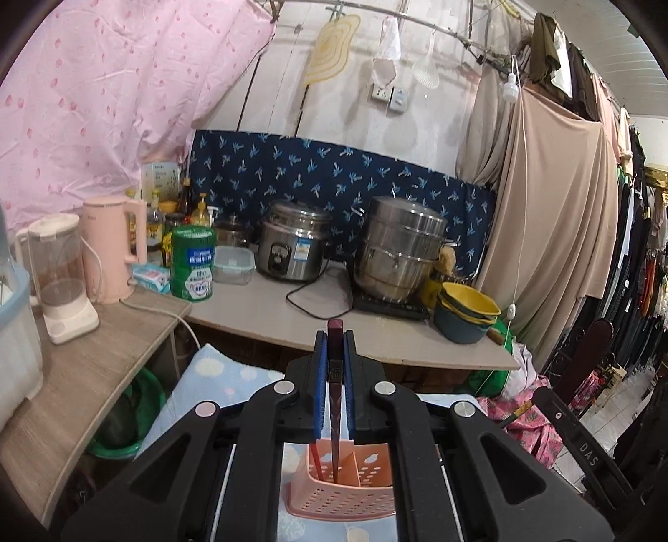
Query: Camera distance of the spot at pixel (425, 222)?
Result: Approximately 0.727 m.
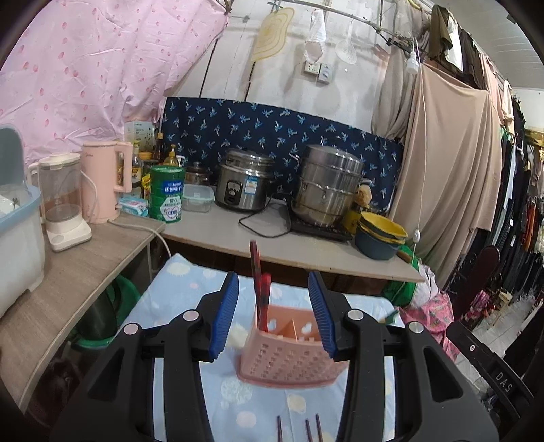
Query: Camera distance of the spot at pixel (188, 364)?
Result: Approximately 0.051 m.
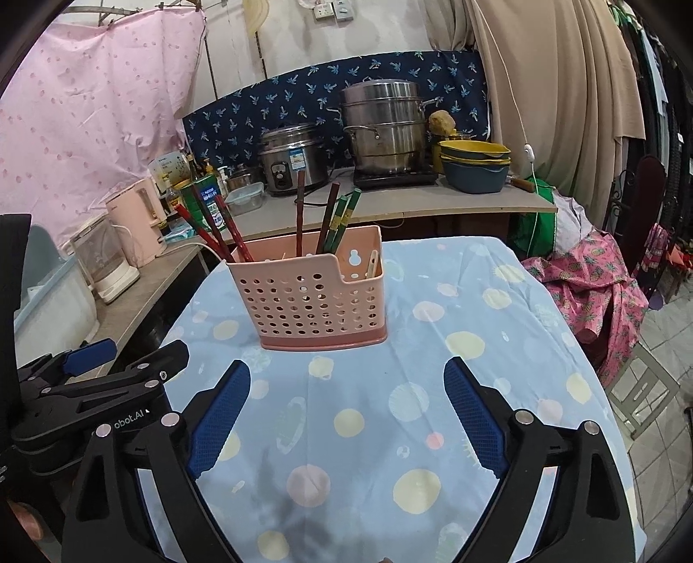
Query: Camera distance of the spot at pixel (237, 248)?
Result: Approximately 0.329 m.
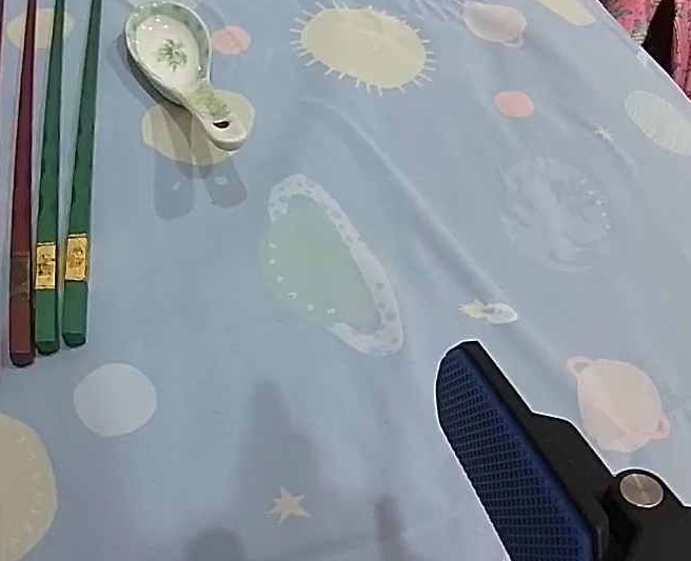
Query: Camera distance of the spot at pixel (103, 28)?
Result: Approximately 0.280 m.
